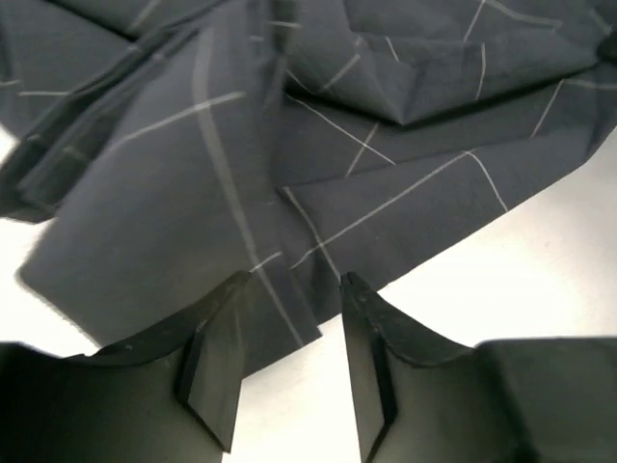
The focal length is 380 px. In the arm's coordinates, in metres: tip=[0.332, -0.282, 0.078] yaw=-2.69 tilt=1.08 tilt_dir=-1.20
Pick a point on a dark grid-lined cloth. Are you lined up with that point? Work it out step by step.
Dark grid-lined cloth: pixel (299, 144)
Spot straight below the gripper: (284, 286)
Offset right in the image ≈ 0.008 m
Offset up in the image ≈ 0.081 m
Image right, in the arm's axes = (cos(yaw), sin(yaw)) = (cos(-2.69), sin(-2.69)) = (-0.900, -0.436)
Image up, in the arm's axes = (-sin(yaw), cos(yaw)) = (0.436, -0.900)
Move = offset right × image right + offset up × image up = 0.008 × (-0.900, -0.436) + 0.081 × (0.436, -0.900) = (0.028, -0.076) m
New position = tip + move = (0.332, -0.282) + (0.028, -0.076) = (0.360, -0.358) m
Distance to move = √(0.028² + (-0.076)²) = 0.081 m
Lined up (within 0.02 m)? 0.081 ≥ 0.02, so no
